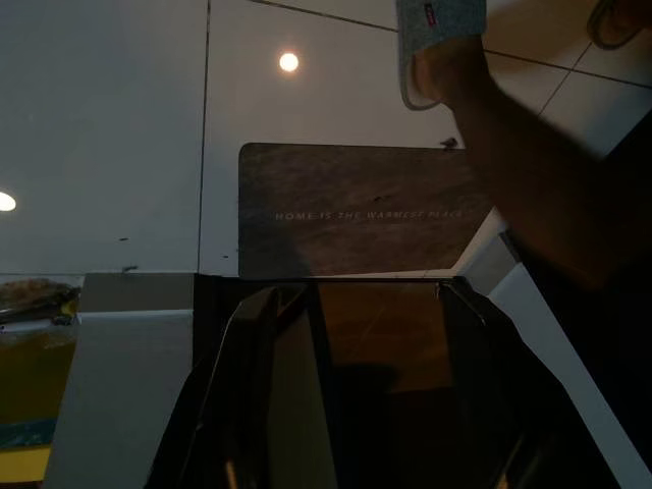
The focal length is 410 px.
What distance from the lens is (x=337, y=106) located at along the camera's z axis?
0.62 meters

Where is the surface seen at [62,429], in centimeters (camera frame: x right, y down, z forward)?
(-43.1, 31.0, 66.3)

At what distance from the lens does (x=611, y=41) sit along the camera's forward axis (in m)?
0.61

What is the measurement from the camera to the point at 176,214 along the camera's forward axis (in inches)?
29.48

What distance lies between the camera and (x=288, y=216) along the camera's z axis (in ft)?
2.60

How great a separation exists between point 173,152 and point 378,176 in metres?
0.35

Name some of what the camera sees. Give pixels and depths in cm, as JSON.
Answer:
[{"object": "brown mat", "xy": [357, 208], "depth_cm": 80.2}]

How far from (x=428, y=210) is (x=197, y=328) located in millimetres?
519

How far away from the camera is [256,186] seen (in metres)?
0.72

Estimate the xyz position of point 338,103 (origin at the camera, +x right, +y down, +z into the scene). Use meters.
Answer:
(0.016, -0.201, 0.616)

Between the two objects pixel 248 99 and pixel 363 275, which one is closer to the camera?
pixel 248 99

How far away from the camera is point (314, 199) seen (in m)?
0.77

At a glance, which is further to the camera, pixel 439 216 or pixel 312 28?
pixel 439 216

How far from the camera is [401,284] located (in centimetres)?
104.0

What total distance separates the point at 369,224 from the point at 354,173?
5.78 inches

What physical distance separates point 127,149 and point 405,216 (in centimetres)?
52.1

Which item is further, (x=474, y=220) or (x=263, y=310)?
(x=474, y=220)

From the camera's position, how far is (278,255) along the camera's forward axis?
873 millimetres
